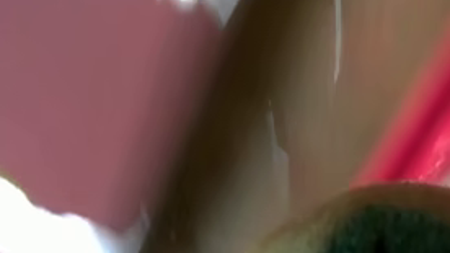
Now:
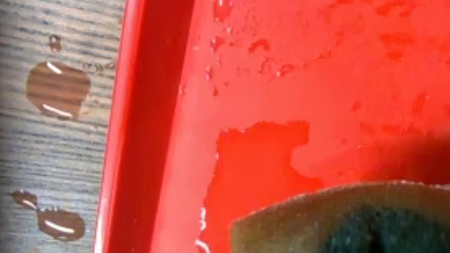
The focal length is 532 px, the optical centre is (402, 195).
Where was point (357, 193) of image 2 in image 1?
on the gripper
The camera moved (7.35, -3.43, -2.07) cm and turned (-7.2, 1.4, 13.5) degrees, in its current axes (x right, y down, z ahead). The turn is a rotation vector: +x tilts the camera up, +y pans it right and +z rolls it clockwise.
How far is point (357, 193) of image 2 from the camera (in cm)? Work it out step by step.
Same point in image 1: it moves with the camera, so can't triangulate
Depth by eye ~ 8.5 cm
